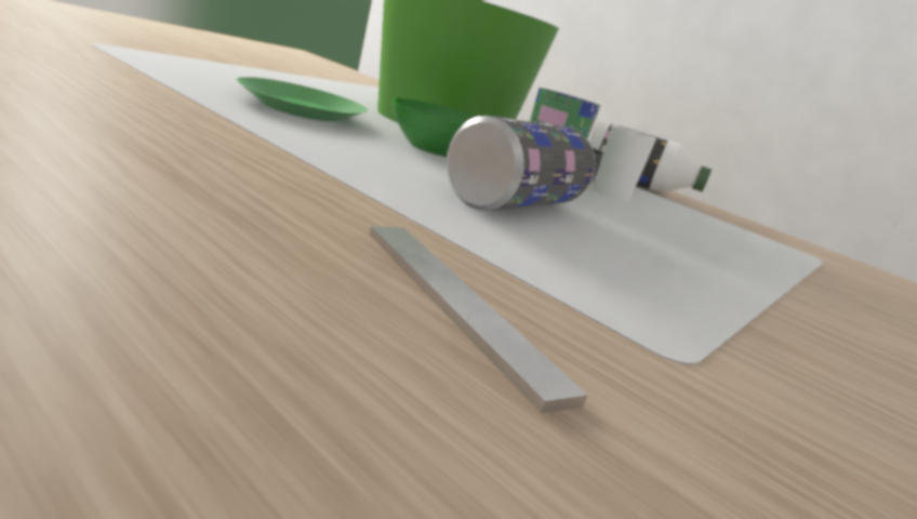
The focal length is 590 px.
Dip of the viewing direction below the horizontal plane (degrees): 20
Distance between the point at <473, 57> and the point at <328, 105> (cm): 16.6
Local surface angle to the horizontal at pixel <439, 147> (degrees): 46
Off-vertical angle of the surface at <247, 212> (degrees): 90
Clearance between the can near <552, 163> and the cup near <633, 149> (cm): 11.5
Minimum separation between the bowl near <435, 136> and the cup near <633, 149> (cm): 11.8
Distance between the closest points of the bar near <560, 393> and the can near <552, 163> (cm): 9.7
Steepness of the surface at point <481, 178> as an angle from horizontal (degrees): 90
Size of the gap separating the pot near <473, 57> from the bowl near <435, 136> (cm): 2.4
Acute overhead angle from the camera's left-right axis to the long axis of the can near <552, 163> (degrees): 51
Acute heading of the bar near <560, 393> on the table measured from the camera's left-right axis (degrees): 59
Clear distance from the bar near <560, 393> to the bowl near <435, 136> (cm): 23.2
